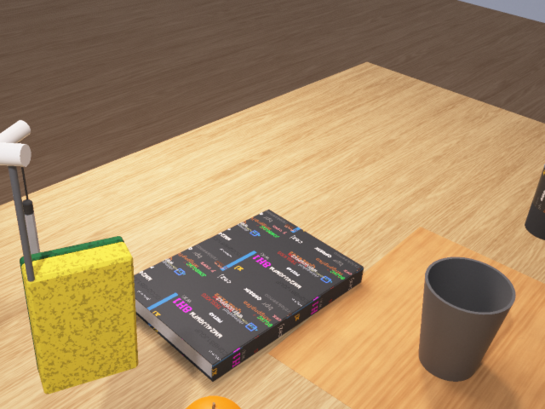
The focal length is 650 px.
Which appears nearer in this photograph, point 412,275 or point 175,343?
point 175,343

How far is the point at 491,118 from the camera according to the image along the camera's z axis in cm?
123.7

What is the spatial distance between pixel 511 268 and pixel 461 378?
227 millimetres

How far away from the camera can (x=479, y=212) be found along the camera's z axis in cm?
94.8

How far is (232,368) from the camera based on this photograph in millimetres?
662

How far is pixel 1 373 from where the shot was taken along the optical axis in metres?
0.64

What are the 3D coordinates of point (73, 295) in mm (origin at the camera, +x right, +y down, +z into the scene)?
(-116, 53, 380)

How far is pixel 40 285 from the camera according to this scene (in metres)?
0.37

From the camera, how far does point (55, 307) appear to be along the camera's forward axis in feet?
1.24

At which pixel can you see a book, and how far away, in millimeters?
(241, 290), 728 millimeters

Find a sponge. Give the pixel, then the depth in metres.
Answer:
[82,313], 0.390 metres

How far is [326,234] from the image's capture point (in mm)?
874

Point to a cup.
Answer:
[456,328]

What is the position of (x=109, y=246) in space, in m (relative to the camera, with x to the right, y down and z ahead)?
(-0.098, 0.025, 0.392)

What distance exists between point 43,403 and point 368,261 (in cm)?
42.0

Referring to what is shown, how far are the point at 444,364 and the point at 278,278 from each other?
0.21 meters

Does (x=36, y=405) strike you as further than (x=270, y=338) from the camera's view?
No

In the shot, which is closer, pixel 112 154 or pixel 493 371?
pixel 493 371

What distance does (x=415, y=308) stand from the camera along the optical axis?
759 mm

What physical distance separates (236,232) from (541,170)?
1.821 ft
